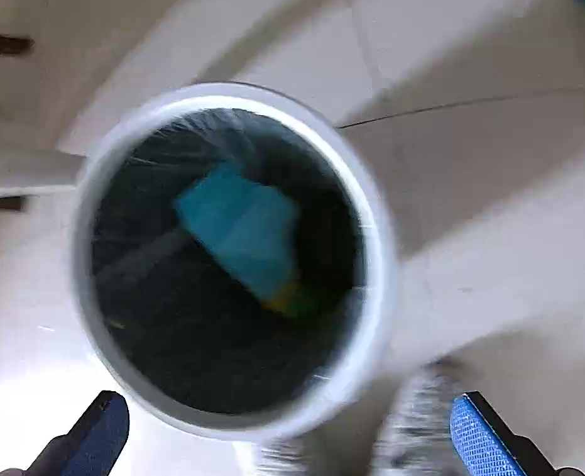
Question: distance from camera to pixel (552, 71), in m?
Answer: 0.389m

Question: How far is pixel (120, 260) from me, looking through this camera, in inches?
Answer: 12.1in

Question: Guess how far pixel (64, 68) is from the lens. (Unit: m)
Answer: 0.560m

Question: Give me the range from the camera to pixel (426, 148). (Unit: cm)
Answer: 43.8cm

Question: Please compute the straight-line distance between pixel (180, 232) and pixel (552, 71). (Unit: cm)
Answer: 49.8cm

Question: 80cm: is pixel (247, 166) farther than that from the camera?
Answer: nope

